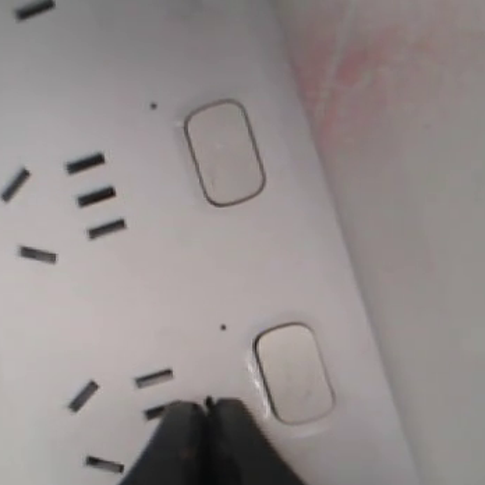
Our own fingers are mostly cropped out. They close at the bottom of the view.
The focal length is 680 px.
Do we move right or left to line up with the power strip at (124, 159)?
Left.

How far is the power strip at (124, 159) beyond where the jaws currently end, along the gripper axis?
Approx. 16 millimeters.

